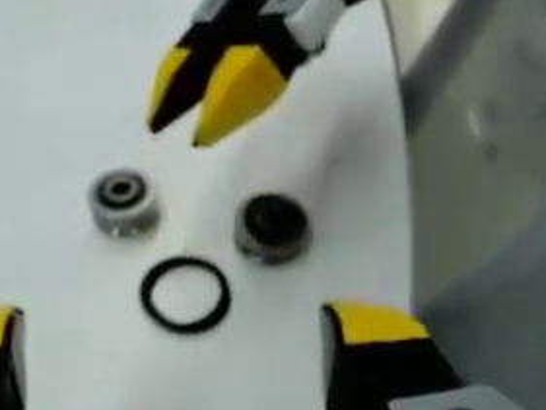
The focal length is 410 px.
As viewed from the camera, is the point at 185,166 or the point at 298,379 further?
the point at 185,166

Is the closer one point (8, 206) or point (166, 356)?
point (166, 356)

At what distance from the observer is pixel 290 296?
219 mm

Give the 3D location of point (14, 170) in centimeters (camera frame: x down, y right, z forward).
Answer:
(-1.9, -18.2, 25.3)

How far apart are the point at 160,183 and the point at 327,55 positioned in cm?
23.0

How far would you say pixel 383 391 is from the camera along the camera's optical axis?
81 mm

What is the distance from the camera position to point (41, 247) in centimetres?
21.6

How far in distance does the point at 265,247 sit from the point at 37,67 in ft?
0.998

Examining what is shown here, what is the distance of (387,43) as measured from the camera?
16.68 inches

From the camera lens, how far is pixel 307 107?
0.331 meters

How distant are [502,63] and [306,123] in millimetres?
170

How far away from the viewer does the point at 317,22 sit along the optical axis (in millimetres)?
181

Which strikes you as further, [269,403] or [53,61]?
[53,61]

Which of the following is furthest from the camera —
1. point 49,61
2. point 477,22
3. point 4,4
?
point 4,4

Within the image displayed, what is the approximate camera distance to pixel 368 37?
43.0 cm

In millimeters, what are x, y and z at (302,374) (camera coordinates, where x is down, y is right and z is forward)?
(82, 18, 191)

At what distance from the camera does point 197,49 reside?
20.5cm

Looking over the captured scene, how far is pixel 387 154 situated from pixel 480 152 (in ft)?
0.244

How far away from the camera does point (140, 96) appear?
323mm

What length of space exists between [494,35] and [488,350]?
9.48 inches

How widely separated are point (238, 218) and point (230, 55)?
0.090m

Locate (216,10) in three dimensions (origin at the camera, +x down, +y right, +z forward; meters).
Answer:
(-0.108, -0.029, 0.212)

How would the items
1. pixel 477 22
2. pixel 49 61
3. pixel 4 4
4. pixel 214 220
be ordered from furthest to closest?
pixel 4 4 > pixel 49 61 > pixel 477 22 > pixel 214 220
